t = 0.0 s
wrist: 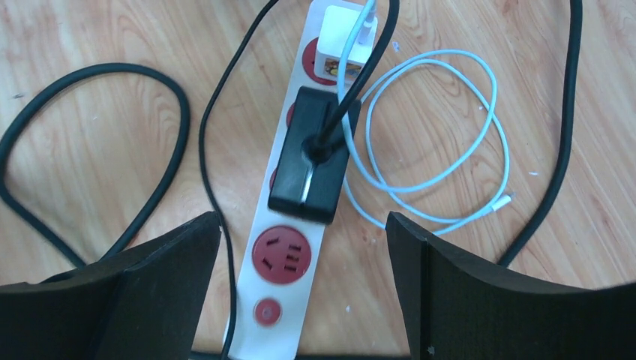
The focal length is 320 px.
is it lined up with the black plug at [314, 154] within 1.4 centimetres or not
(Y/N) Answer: N
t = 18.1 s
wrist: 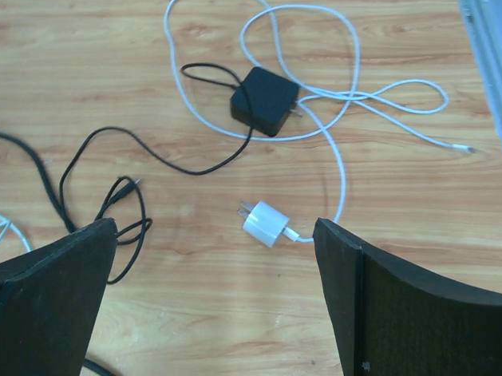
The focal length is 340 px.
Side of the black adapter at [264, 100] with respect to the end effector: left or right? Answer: right
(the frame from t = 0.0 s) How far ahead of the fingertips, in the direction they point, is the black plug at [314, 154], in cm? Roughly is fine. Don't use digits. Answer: two centimetres
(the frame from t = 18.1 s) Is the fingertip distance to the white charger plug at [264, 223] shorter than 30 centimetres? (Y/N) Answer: Y
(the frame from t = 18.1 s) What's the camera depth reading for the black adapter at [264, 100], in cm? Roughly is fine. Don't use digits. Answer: thirty-nine centimetres
